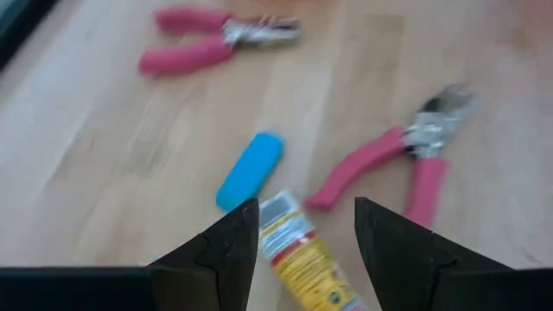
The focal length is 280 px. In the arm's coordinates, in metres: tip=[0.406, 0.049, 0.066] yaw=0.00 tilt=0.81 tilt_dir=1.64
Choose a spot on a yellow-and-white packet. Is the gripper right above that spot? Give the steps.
Yellow-and-white packet: at (304, 258)
Spot straight below the gripper: (304, 231)
Error right in the image ≈ -0.001 m
Error up in the image ≈ -0.014 m
Image right, in the arm's axes = (cos(yaw), sin(yaw)) = (cos(0.00), sin(0.00)) = (1.000, 0.000)
Image up, in the arm's axes = (-sin(yaw), cos(yaw)) = (0.000, 1.000)
Move = error right × image right + error up × image up = -0.001 × (1.000, 0.000) + (-0.014) × (0.000, 1.000) = (-0.001, -0.014) m
Target = tip + move = (0.406, 0.049) + (-0.001, -0.014) = (0.405, 0.035) m
Distance to move = √((-0.001)² + (-0.014)²) = 0.014 m
Lined up (within 0.02 m)? 0.014 < 0.02, so yes
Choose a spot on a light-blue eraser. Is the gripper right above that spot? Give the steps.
Light-blue eraser: at (251, 168)
Spot straight below the gripper: (304, 231)
Error right in the image ≈ -0.031 m
Error up in the image ≈ 0.041 m
Image right, in the arm's axes = (cos(yaw), sin(yaw)) = (cos(0.00), sin(0.00)) = (1.000, 0.000)
Image up, in the arm's axes = (-sin(yaw), cos(yaw)) = (0.000, 1.000)
Move = error right × image right + error up × image up = -0.031 × (1.000, 0.000) + 0.041 × (0.000, 1.000) = (-0.031, 0.041) m
Target = tip + move = (0.406, 0.049) + (-0.031, 0.041) = (0.375, 0.090) m
Distance to move = √((-0.031)² + 0.041²) = 0.051 m
Lined up (within 0.02 m)? 0.051 ≥ 0.02, so no
